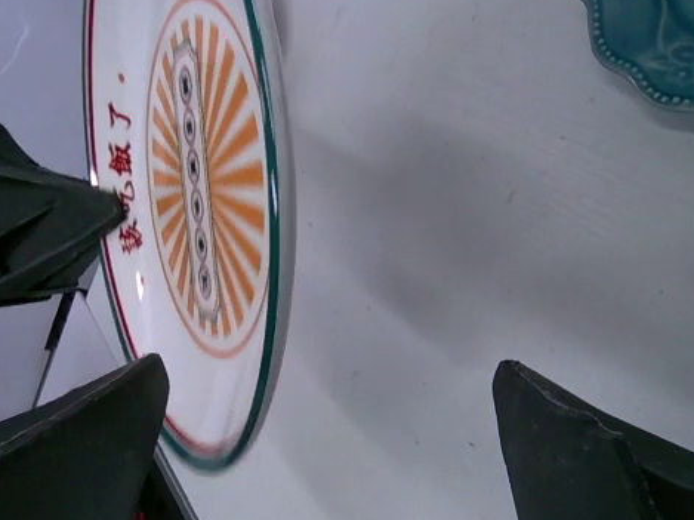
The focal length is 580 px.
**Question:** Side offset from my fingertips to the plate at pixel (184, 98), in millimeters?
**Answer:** 54mm left

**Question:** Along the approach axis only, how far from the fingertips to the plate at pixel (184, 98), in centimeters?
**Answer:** 10.3cm

